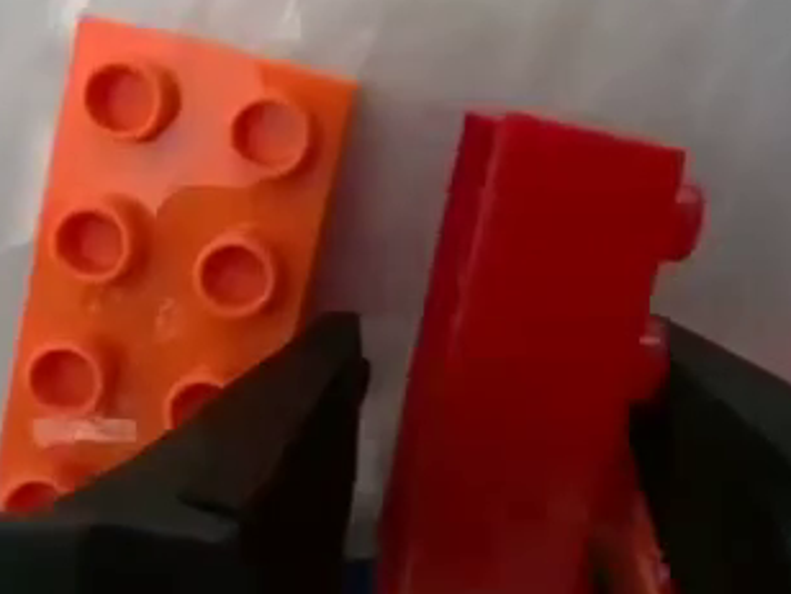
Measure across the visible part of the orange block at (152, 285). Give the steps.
Physical span: about 3.2 cm
Edge pixels: (33, 260), (302, 317)
Span in pixels = sqrt((302 - 33)^2 + (317 - 260)^2) = 275 px
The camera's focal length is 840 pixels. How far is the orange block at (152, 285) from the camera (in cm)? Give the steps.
Distance from the camera = focal length * physical span / span in pixels = 840 * 3.2 / 275 = 9.8 cm
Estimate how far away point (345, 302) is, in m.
0.12
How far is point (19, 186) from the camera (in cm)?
11.4
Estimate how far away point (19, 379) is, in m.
0.10
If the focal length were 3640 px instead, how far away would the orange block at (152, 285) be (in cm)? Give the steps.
Distance from the camera = focal length * physical span / span in pixels = 3640 * 3.2 / 275 = 42.4 cm
